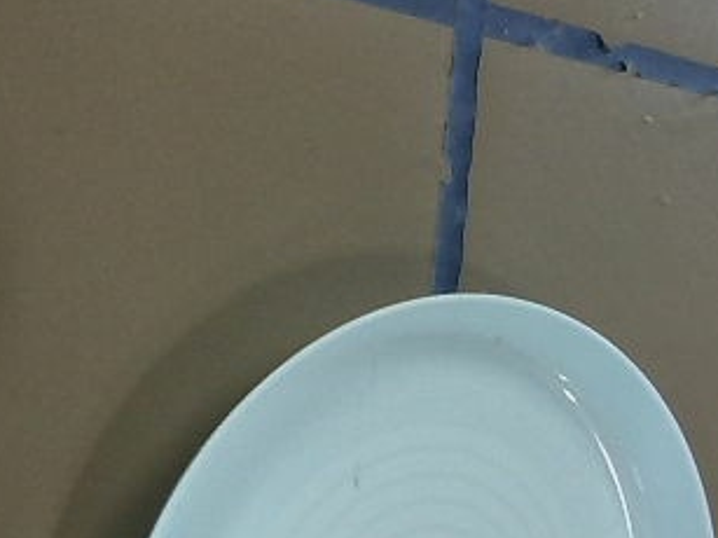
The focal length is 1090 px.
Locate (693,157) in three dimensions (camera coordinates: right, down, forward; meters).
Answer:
(0.106, -0.035, 0.346)

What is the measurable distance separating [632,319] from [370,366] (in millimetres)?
103

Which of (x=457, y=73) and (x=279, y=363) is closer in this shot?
(x=279, y=363)

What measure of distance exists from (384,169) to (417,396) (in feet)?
0.197

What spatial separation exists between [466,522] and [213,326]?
0.298 feet

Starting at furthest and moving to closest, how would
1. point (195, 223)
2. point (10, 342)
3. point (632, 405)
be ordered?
point (632, 405), point (195, 223), point (10, 342)

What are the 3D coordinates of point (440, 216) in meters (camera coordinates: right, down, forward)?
(0.022, -0.014, 0.297)

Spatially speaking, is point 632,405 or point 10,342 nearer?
point 10,342

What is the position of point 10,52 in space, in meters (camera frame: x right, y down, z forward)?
(-0.076, -0.047, 0.236)

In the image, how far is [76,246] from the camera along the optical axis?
24.5 cm

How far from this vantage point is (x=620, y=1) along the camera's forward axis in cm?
32.9

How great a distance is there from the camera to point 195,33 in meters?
0.259

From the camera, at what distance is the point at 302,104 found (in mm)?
274

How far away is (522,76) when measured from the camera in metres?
0.310

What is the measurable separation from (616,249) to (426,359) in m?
0.082

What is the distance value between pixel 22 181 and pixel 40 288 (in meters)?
0.024

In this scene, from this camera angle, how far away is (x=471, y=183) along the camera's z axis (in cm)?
30.2

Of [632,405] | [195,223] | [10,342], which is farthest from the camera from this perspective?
[632,405]

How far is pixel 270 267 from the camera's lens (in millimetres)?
270

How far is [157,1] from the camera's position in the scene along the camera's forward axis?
0.254 metres

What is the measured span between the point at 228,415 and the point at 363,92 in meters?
0.090

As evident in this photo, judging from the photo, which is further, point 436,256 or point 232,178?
point 436,256

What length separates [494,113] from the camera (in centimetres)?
30.5
